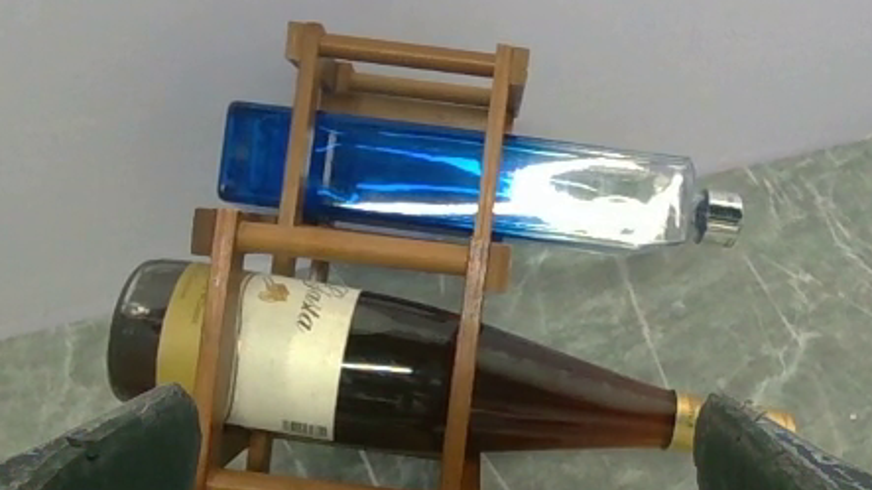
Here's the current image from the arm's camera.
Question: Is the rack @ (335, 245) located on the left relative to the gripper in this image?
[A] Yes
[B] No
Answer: [A] Yes

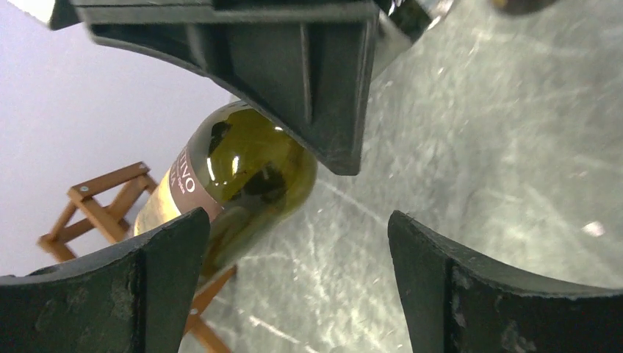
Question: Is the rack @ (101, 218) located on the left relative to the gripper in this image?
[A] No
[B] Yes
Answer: [B] Yes

